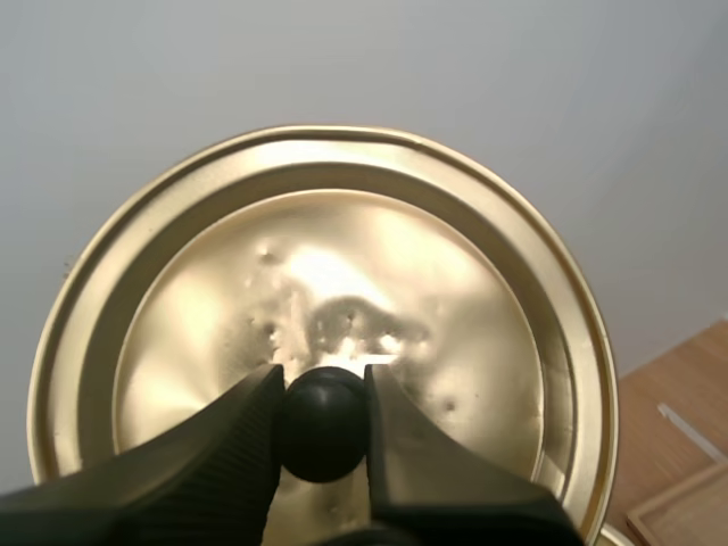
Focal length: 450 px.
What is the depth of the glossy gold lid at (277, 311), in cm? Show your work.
True size ~ 16.5 cm
Edges: (63, 287), (608, 349)
Size in the image = sqrt((608 - 63)**2 + (349 - 287)**2) = 549 px
Depth = focal length * true size / size in the image = 450 * 16.5 / 549 = 13.5 cm
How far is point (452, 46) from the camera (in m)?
0.341
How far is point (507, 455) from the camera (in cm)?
14.0
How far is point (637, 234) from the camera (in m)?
0.466
